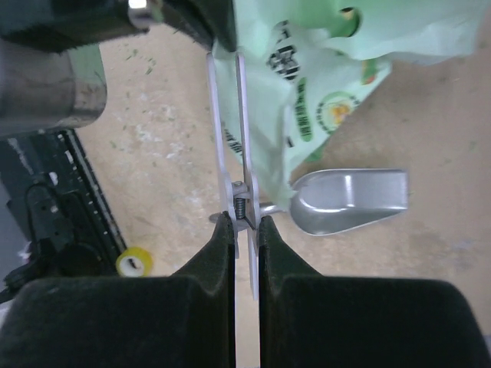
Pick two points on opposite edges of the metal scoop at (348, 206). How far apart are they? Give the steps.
Physical size ~ 7.2 cm
Edges: (347, 170), (349, 229)
Size in the image = sqrt((349 - 347)**2 + (229 - 170)**2) = 59 px
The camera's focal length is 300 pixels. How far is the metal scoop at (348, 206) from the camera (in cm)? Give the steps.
Depth = focal length * physical size / size in the image = 300 * 7.2 / 59 = 36.6 cm
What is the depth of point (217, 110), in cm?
14.3
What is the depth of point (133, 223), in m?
0.426
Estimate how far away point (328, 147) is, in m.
0.366
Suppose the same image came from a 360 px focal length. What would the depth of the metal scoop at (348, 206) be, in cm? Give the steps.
Depth = focal length * physical size / size in the image = 360 * 7.2 / 59 = 43.9 cm
